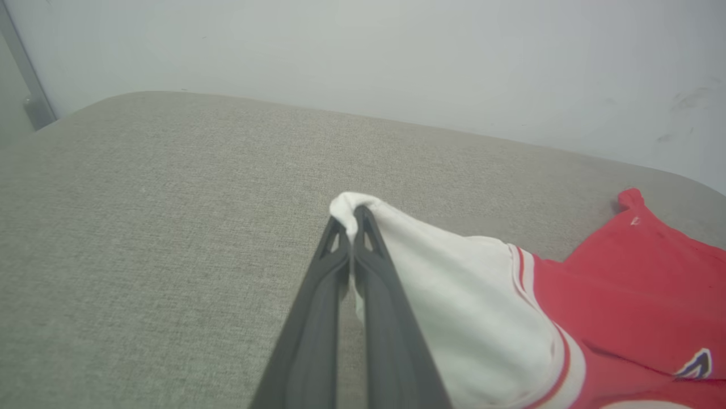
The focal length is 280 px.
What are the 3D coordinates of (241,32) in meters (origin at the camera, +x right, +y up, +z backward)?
(-0.232, 0.312, -0.518)

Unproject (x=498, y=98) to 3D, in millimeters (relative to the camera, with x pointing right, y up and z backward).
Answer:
(292, 209, -591)

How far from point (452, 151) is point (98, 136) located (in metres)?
0.416

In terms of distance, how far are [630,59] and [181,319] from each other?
83.0cm

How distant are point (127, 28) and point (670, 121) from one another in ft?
3.920

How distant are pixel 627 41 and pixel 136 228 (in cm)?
82.6

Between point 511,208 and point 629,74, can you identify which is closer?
point 511,208

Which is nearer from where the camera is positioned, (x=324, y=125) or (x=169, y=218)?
(x=169, y=218)

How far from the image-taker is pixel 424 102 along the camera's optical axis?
0.597 metres

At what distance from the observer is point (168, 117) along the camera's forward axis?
33.7 centimetres

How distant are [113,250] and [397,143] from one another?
0.307 metres

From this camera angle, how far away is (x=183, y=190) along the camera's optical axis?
0.234m

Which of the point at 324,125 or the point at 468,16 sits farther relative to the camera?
the point at 468,16

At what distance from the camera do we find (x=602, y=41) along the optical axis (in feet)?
1.696

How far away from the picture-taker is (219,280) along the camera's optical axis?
17.8cm

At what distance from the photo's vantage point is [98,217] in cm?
20.0

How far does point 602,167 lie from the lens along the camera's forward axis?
42.9cm

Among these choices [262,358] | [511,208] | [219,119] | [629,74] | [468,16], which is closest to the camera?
[262,358]

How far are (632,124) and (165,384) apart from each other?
91.4cm

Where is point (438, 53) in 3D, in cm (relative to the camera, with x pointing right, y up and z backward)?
(14.9, 27.8, -53.8)

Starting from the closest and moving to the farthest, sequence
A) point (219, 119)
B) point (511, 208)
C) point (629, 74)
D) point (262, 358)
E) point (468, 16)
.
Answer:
point (262, 358), point (511, 208), point (219, 119), point (468, 16), point (629, 74)

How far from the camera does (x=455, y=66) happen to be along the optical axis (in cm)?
55.2

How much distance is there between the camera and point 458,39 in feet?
1.714
